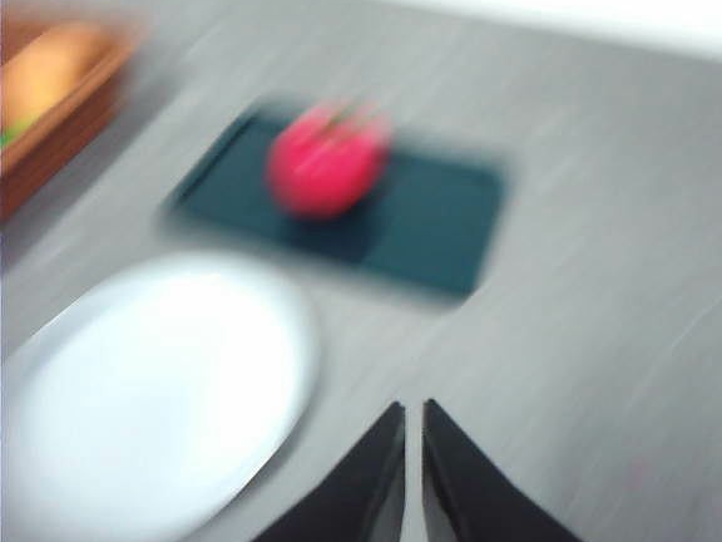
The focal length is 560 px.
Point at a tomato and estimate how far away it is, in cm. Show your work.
Location: (326, 166)
Edge pixels: (290, 124), (362, 196)
Apparent size = sqrt((362 - 290)**2 + (196 - 124)**2) = 102 px
Physical size ~ 7.7 cm
Distance = focal length * physical size / apparent size = 560 * 7.7 / 102 = 42.3 cm
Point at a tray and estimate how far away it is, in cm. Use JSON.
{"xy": [426, 223], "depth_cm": 47.1}
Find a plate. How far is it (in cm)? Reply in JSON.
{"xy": [138, 399], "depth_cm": 36.4}
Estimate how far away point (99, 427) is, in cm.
35.1
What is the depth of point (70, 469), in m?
0.333
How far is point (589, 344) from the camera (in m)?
0.408
